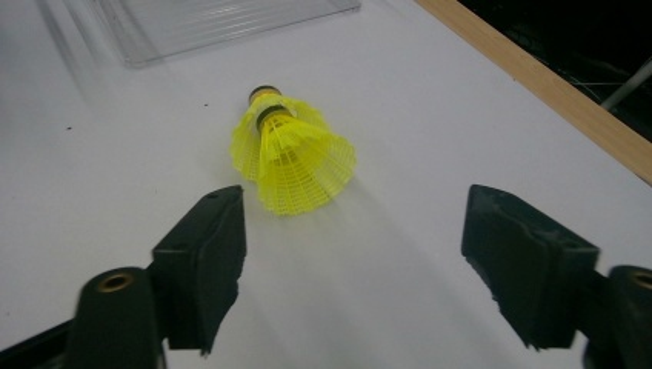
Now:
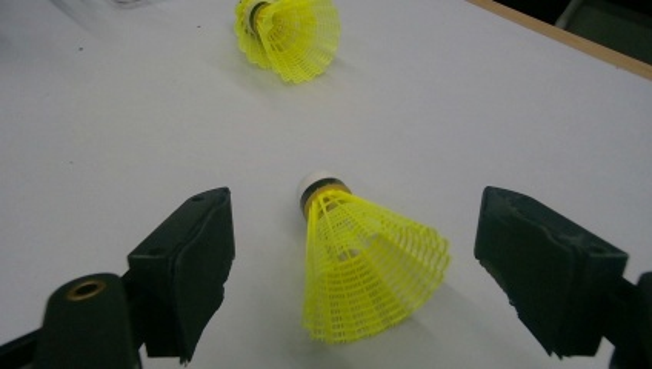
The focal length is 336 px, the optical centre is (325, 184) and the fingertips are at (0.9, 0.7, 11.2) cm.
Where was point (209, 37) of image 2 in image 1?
[213, 123]
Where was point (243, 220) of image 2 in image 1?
out of view
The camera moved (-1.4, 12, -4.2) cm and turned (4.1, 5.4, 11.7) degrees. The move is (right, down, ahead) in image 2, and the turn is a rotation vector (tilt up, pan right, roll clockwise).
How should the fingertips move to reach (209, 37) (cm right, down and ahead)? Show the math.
In image 1: (213, 123)
Lens distortion: small
Without the rotation = (213, 123) rotated by (-4.1, -5.4, -11.7) degrees = (170, 173)
Shift in y = 173 - 37 = 136 px
Pixels from centre = 173 - 184 = -11 px
Depth = (focal length × move down - pixels from centre × move ahead) / shift = (336 × 12 - (-11) × (-4.2)) / 136 = (4032 - 46.2) / 136 = 3985.8 / 136 = 29.3 cm
Right of the camera = (x - centre x) × depth / focal length = (209 - 325) × 29.3 / 336 = -10.1 cm
Down from the camera = (y - centre y) × depth / focal length = (37 - 184) × 29.3 / 336 = -12.8 cm
Offset = (right, down, depth) - fingertips = (-10.1, -12.8, 29.3) - (0.9, 0.7, 11.2) = (-11.0, -13.5, 18.1) cm
Between the fingers? no
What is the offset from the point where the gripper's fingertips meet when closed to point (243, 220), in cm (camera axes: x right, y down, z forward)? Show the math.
In image 1: out of view, so can't triangulate
Depth by eye ≈ 18.0 cm
Right of the camera = (x - centre x) × depth / focal length = (243 - 325) × 18.0 / 336 = -4.4 cm
Down from the camera = (y - centre y) × depth / focal length = (220 - 184) × 18.0 / 336 = 1.9 cm
Offset = (right, down, depth) - fingertips = (-4.4, 1.9, 18.0) - (0.9, 0.7, 11.2) = (-5.3, 1.2, 6.8) cm
Between the fingers? no
